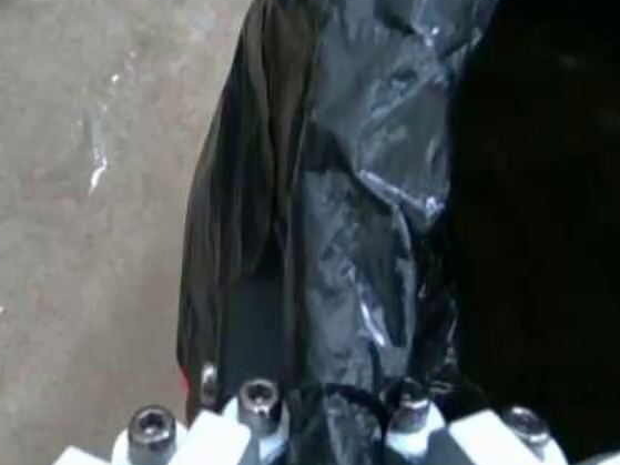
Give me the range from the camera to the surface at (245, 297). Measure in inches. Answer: Estimated at 4.9 in.
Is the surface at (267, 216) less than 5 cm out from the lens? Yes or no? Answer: no
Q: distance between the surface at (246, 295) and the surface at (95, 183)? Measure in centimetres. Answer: Roughly 42.5 cm.
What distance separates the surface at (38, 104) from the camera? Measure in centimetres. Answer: The depth is 49.2 cm.
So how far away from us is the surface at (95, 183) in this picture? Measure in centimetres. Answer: About 50.0 cm from the camera.
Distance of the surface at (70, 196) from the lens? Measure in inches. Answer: Estimated at 19.0 in.
